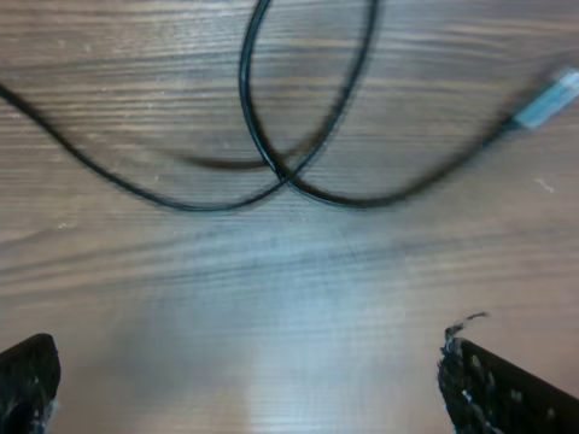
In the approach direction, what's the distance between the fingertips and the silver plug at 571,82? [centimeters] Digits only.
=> 11.1
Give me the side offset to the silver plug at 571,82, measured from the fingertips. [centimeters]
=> 14.3 to the right
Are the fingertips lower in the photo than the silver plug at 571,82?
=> yes
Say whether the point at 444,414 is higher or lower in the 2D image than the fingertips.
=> lower
